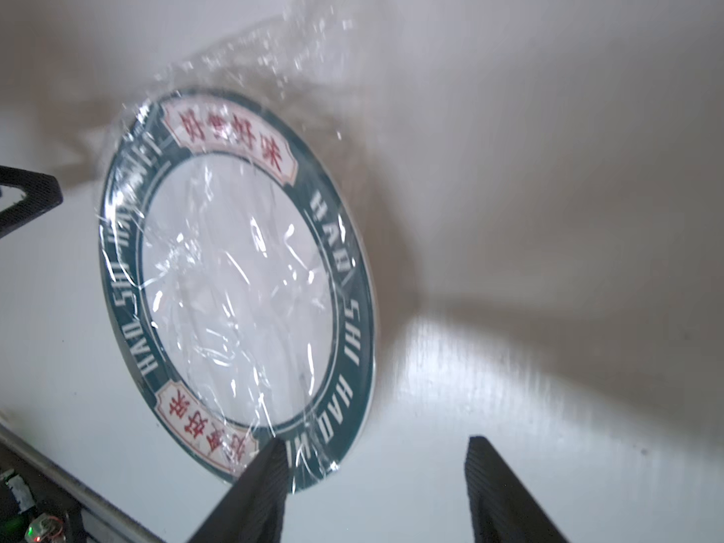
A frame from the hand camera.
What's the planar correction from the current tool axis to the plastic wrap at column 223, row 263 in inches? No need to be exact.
left: 3, up: 1
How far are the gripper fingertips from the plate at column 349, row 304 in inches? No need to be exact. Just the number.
2
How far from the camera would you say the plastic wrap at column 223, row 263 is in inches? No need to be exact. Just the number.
7
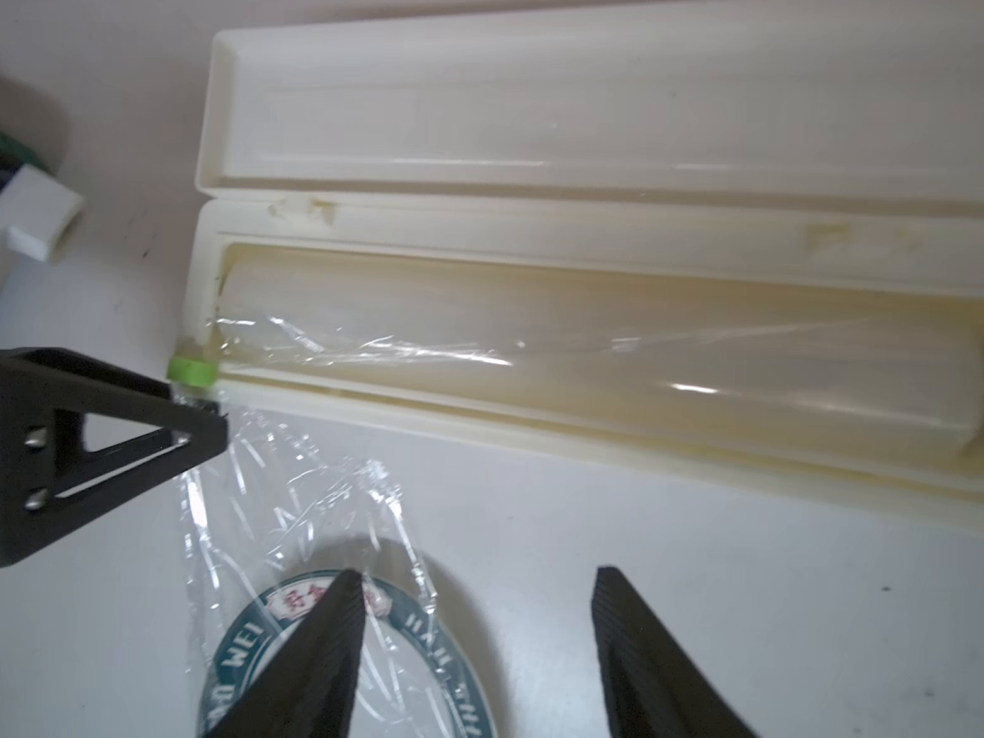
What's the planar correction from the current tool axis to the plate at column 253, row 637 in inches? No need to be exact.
left: 5, down: 7
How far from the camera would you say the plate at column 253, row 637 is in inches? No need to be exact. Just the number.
10
